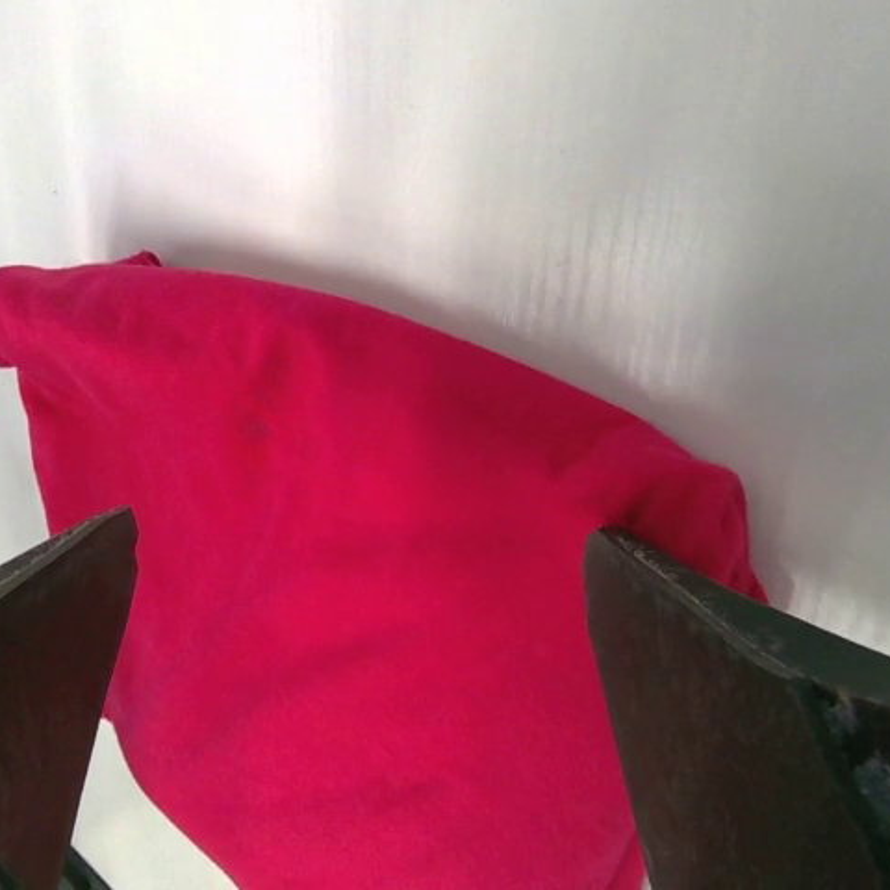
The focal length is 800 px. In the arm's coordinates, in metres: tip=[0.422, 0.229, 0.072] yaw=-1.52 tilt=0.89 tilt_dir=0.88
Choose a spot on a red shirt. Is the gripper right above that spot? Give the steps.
Red shirt: pixel (360, 483)
Going straight down, the gripper lands at: (438, 500)
Error right in the picture: about -0.021 m
Error up in the picture: about -0.001 m
Picture right, in the arm's axes = (cos(yaw), sin(yaw)) = (cos(-1.52), sin(-1.52)) = (0.051, -0.999)
Picture up, in the arm's axes = (-sin(yaw), cos(yaw)) = (0.999, 0.051)
Move = error right * picture right + error up * picture up = -0.021 * (0.051, -0.999) + (-0.001) * (0.999, 0.051) = (-0.002, 0.021) m
Goal = tip + move = (0.422, 0.229) + (-0.002, 0.021) = (0.420, 0.250) m
Length of the move = sqrt((-0.002)^2 + 0.021^2) = 0.021 m
Lined up (within 0.02 m)? 0.021 >= 0.02, so no
